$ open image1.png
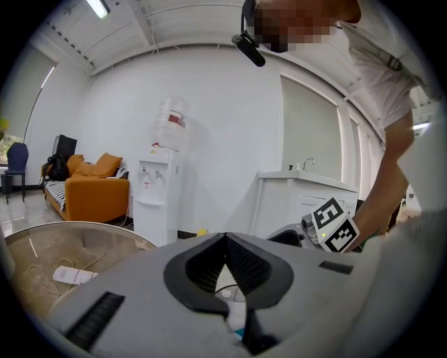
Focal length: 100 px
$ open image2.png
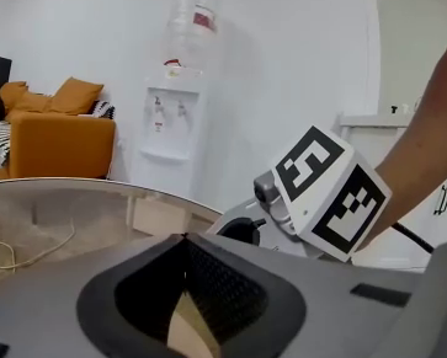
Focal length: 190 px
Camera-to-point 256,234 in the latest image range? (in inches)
Somewhere near 7.2 inches.

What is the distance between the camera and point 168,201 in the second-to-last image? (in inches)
About 27.5 inches from the camera.

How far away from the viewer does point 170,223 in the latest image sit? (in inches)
16.1 inches or so.

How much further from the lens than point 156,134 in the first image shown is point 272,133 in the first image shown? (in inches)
Something like 13.0 inches.

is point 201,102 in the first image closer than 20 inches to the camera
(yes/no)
no

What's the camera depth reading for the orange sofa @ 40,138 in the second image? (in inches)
Around 23.0 inches.

